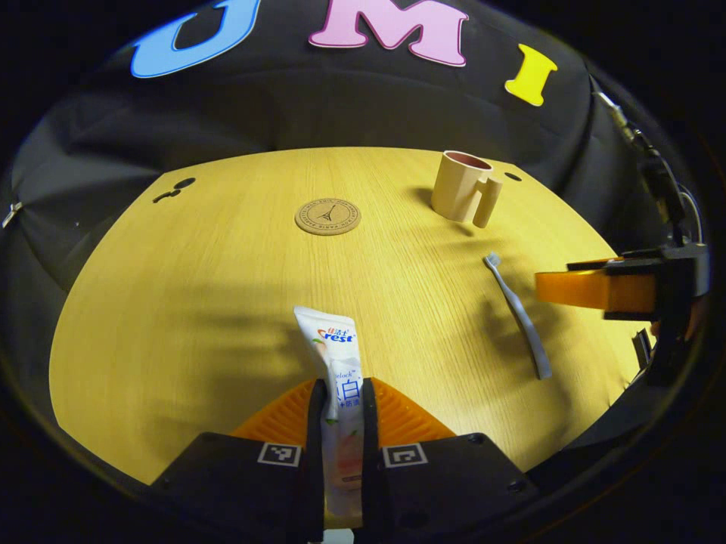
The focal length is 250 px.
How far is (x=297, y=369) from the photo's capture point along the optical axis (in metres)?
0.18

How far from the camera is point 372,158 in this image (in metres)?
0.48

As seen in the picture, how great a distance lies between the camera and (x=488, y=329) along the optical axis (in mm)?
217

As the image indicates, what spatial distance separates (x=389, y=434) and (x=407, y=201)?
0.36 metres

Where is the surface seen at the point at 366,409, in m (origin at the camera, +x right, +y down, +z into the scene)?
(0.003, 0.075, 0.099)

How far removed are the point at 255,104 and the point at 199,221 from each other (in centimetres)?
33.0

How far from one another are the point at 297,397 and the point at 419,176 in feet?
1.51

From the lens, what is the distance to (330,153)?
489 mm

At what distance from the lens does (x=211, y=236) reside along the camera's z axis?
0.28 metres

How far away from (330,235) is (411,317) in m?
0.15

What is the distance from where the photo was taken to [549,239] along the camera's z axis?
1.128 ft

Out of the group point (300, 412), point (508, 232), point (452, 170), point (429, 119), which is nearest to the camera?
point (300, 412)

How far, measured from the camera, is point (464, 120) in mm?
468

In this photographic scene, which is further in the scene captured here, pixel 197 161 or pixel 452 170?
pixel 197 161

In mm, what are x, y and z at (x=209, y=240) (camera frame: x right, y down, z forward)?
(-202, -49, 274)

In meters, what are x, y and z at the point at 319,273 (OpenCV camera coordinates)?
(-0.045, 0.002, 0.251)

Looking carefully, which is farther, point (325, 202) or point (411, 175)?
point (411, 175)

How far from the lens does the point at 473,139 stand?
1.720 ft

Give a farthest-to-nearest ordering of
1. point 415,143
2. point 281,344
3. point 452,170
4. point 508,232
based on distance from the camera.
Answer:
point 415,143, point 508,232, point 452,170, point 281,344

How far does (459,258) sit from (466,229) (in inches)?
3.02

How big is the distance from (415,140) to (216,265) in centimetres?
56.0

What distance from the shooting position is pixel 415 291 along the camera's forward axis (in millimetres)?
244

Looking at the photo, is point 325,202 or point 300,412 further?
point 325,202
